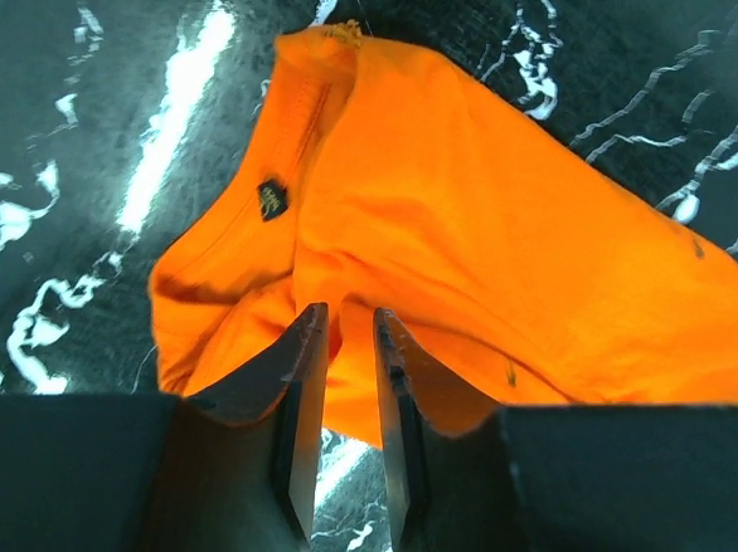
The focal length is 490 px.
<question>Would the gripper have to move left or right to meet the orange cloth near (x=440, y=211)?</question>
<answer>That's right.</answer>
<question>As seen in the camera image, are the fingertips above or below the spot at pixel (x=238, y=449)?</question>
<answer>In the camera image, the fingertips are above the spot at pixel (x=238, y=449).</answer>
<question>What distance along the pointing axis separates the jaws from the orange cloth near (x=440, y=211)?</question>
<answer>71 mm or so.</answer>
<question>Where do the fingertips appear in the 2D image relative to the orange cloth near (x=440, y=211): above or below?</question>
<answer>The fingertips appear below the orange cloth near (x=440, y=211) in the 2D image.</answer>
